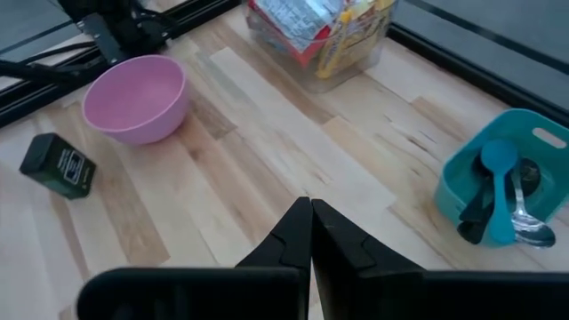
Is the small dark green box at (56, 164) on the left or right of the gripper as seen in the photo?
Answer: Left.
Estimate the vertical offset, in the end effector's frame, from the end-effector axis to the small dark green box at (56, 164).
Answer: The gripper should go 75 millimeters down.
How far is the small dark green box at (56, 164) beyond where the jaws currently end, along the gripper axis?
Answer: Something like 242 millimeters.
